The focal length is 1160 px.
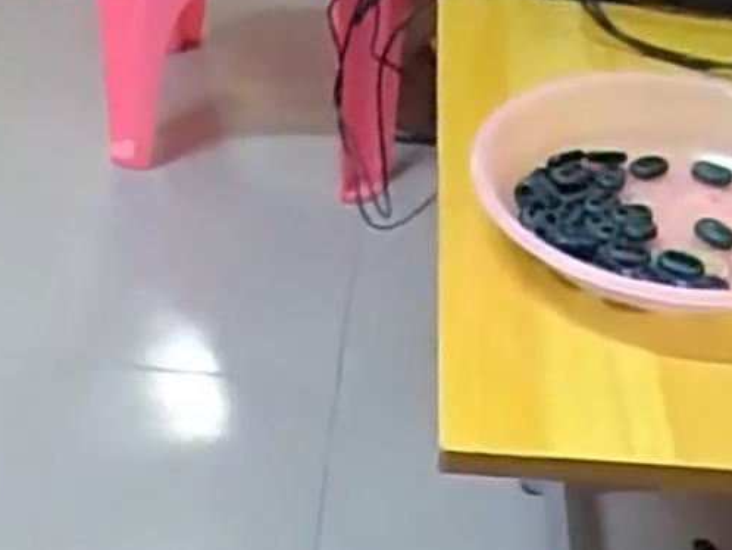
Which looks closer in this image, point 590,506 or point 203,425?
point 590,506

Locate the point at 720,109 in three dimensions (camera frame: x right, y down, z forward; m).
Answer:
(0.190, -0.088, 0.631)

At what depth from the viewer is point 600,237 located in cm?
56.9

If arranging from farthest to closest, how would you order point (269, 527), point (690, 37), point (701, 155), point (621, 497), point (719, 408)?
point (269, 527)
point (621, 497)
point (690, 37)
point (701, 155)
point (719, 408)

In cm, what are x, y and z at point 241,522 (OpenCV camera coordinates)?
(-16.1, 32.0, 147.9)

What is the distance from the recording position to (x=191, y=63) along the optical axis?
6.143 ft

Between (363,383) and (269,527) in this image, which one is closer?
(363,383)

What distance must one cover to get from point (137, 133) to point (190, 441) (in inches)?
16.49

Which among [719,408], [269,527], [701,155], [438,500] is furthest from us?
[269,527]

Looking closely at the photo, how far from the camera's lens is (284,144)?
64.45 inches

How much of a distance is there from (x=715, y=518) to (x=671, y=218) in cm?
56.0

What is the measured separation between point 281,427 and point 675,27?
0.79 meters

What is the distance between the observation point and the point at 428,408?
1239mm

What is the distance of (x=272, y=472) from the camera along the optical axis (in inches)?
56.53

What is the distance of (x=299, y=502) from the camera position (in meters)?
1.42

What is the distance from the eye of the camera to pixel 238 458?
1459mm

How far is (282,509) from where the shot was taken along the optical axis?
144.1 cm

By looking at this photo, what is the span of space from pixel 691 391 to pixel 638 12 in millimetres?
352

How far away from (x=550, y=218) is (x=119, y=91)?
106.4 centimetres

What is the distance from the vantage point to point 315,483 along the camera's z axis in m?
1.39

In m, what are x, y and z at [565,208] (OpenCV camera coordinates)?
(0.100, -0.034, 0.589)

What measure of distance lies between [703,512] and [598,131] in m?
0.57

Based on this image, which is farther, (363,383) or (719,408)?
(363,383)
